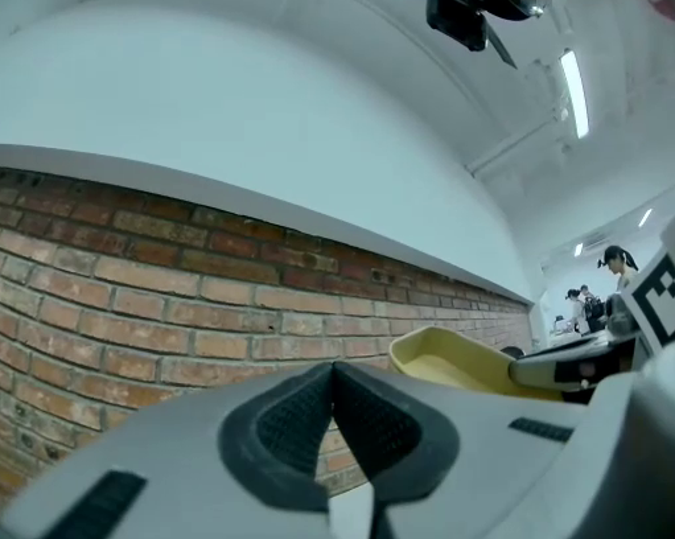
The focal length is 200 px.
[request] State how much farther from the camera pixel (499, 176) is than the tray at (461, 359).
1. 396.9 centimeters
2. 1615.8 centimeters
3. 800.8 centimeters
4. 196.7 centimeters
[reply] 4
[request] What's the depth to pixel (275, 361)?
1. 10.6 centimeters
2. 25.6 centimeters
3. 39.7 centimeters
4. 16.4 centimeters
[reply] 3
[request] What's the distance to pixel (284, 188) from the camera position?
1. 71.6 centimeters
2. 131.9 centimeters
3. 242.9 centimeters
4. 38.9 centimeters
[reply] 4
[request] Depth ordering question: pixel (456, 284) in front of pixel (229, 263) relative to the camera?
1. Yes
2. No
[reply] 2
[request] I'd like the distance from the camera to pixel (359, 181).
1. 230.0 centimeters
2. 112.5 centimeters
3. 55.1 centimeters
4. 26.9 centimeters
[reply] 3
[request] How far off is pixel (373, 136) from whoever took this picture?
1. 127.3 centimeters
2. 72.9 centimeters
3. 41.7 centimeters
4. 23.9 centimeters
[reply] 2
